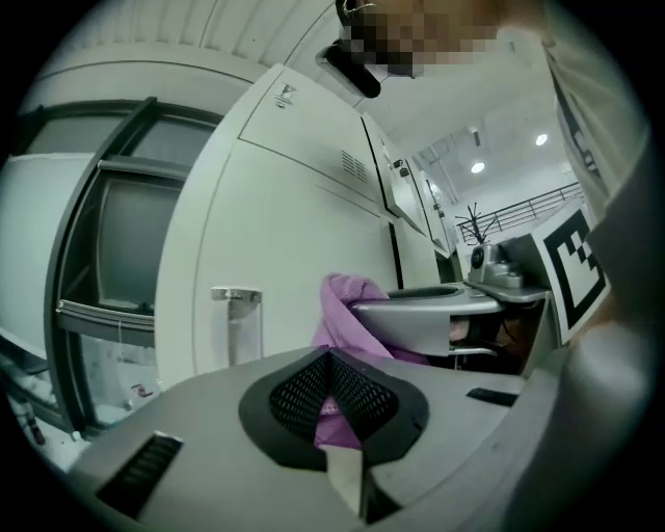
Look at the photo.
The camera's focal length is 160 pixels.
Estimate how far from the lens point (470, 336) is. In inches, please.
Answer:
2.6 inches
What's the as-the-crow-flies distance from point (470, 336) to point (373, 163)? In inches, please.
Answer:
15.8 inches
Length of the straight line joining point (219, 232) and point (299, 290)? In inches, please.
Answer:
3.6 inches
How far is point (299, 290) from where the picture was taken? In inches, please.
Answer:
6.1 inches
What's the depth of point (344, 143) in this frame? In inches, please.
Answer:
11.1 inches
Is point (429, 158) nearer to the camera than point (219, 232), or the other way round?
Answer:
Point (219, 232)
is point (373, 163) behind point (251, 265) depth-wise
Answer:
Yes
If I drew a straight line from point (251, 265) to point (344, 143), how long would it be? In inches, please.
Answer:
12.4 inches
